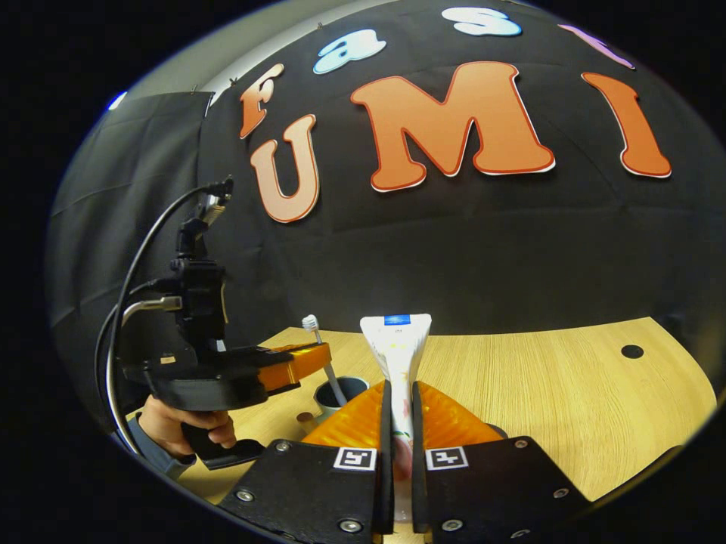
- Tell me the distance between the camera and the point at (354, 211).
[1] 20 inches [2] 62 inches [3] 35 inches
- 1
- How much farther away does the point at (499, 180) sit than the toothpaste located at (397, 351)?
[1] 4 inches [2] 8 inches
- 2
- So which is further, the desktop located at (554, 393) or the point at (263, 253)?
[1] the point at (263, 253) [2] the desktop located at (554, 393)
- 1
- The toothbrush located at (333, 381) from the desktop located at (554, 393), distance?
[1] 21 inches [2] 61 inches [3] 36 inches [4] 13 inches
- 4
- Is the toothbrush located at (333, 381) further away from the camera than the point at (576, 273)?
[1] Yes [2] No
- 2
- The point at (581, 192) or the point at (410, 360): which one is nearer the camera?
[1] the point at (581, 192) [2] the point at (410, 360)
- 2
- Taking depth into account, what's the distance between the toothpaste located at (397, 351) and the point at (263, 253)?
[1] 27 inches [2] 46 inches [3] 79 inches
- 1
